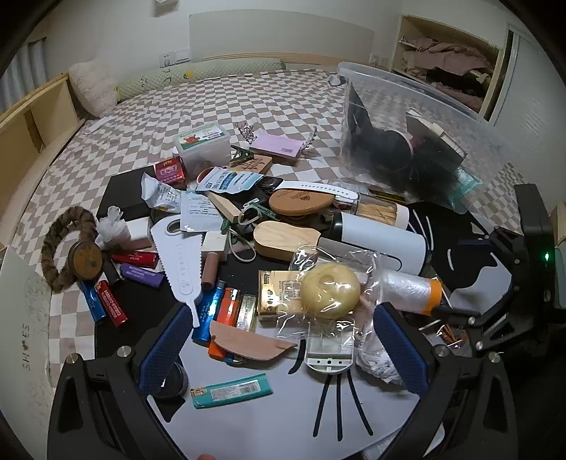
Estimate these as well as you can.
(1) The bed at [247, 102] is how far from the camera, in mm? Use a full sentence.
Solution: The estimated depth of the bed at [247, 102] from the camera is 595 millimetres.
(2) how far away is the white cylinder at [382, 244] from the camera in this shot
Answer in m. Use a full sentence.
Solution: The camera sees the white cylinder at [382, 244] at a depth of 0.231 metres.
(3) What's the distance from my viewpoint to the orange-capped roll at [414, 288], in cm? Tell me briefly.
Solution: The orange-capped roll at [414, 288] sits 19.2 centimetres from the camera.
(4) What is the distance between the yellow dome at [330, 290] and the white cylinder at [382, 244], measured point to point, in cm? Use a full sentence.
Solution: The white cylinder at [382, 244] lies at a distance from the yellow dome at [330, 290] of about 9.1 centimetres.
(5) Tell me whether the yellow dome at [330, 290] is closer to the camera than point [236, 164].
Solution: Yes
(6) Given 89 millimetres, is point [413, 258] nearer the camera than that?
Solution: No
